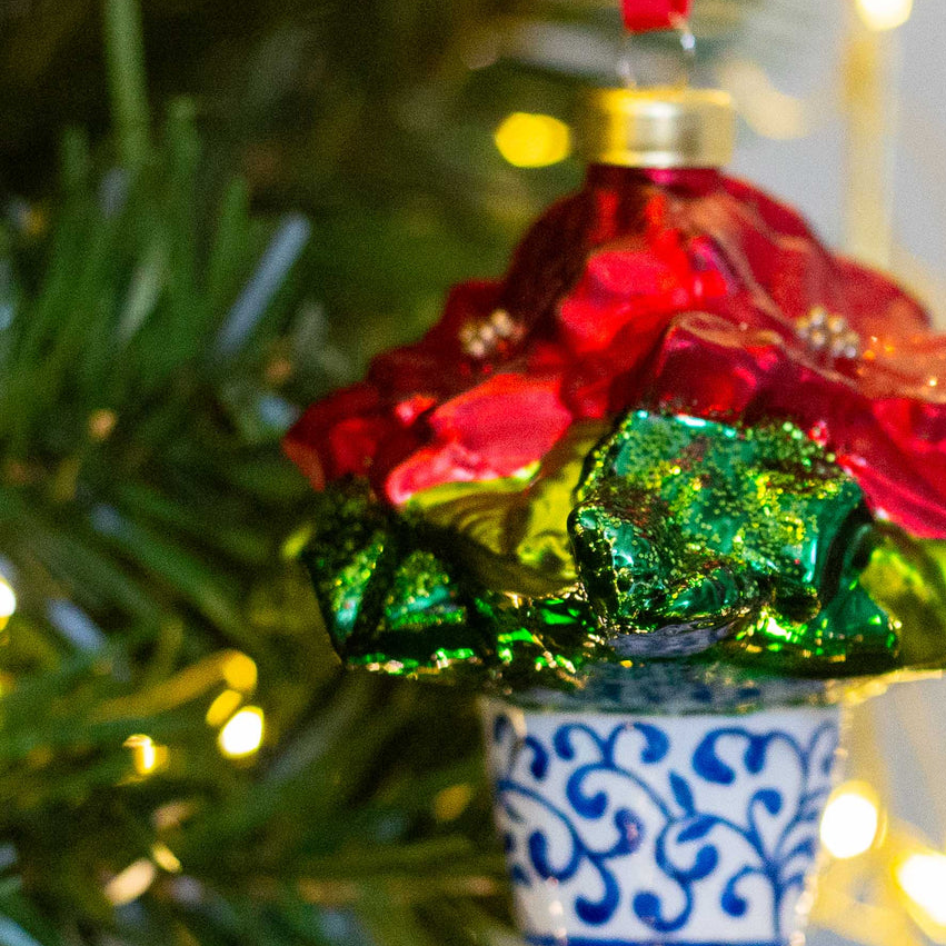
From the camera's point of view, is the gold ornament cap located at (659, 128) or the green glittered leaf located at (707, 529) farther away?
gold ornament cap
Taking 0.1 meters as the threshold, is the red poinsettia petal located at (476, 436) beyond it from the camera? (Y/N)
Y
